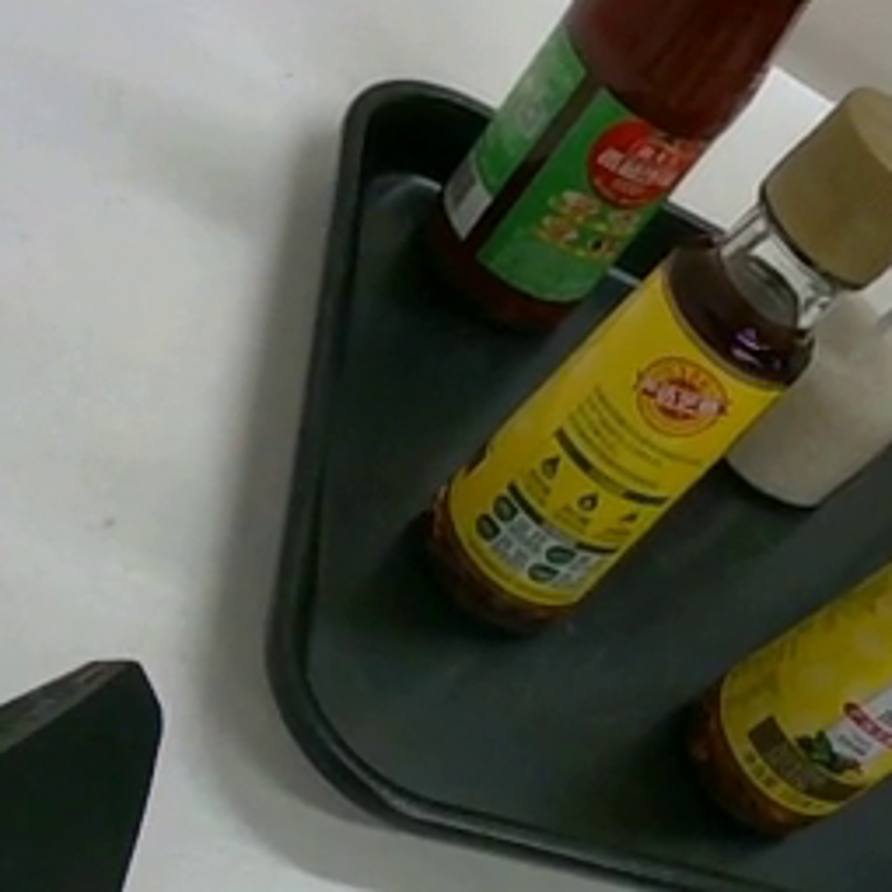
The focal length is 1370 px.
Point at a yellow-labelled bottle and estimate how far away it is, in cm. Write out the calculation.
Pixel: (690, 362)
Edge pixels: (628, 301), (753, 423)
Size in the image = sqrt((753 - 628)^2 + (423 - 301)^2) = 175 px
Actual size ≈ 3.6 cm
Distance from the camera = focal length * actual size / size in the image = 1370 * 3.6 / 175 = 28.2 cm
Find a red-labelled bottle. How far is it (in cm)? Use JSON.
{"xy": [673, 29], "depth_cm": 32.9}
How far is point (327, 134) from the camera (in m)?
0.41
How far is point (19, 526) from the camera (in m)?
0.28
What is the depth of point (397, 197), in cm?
40.8
